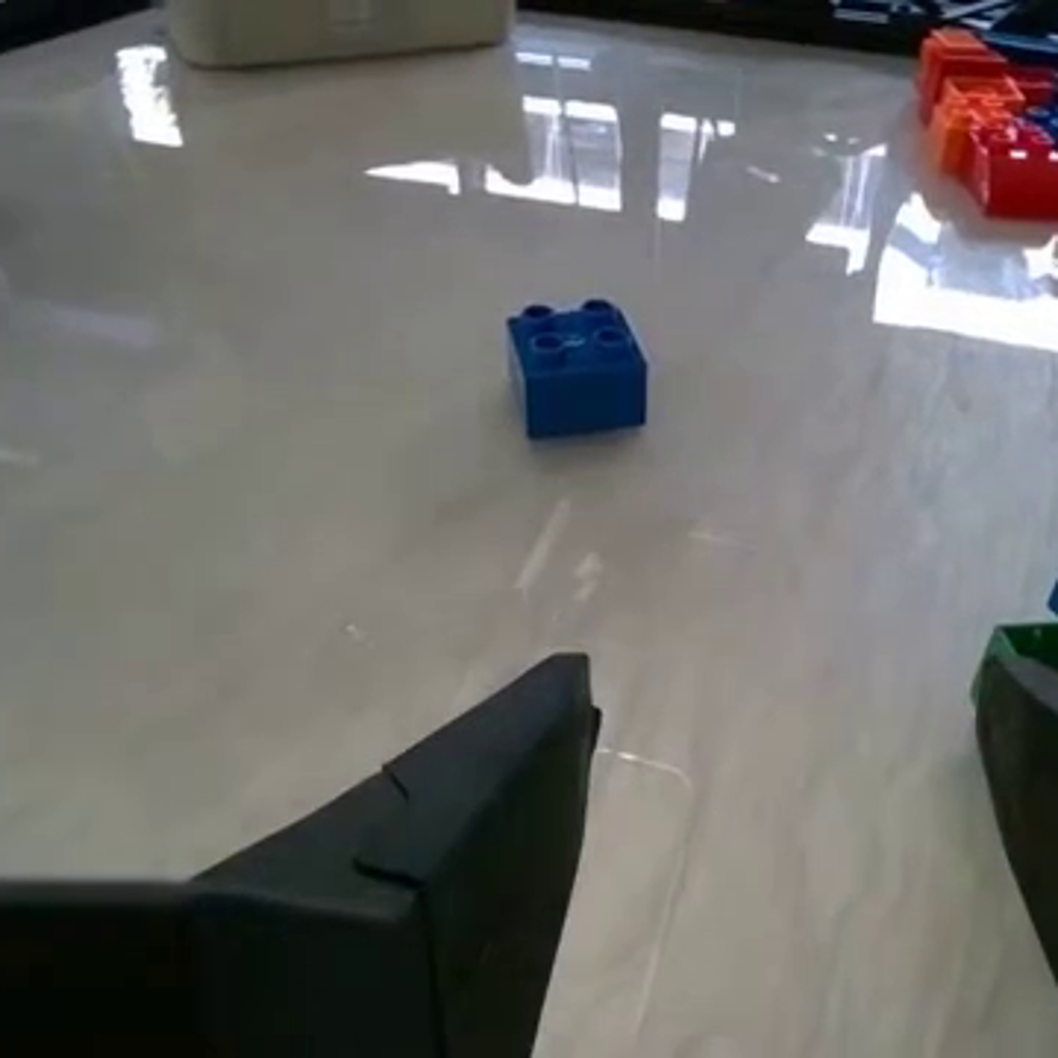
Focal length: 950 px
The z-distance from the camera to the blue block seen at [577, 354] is 24.3 centimeters.
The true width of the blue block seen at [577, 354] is 3.4 centimeters.
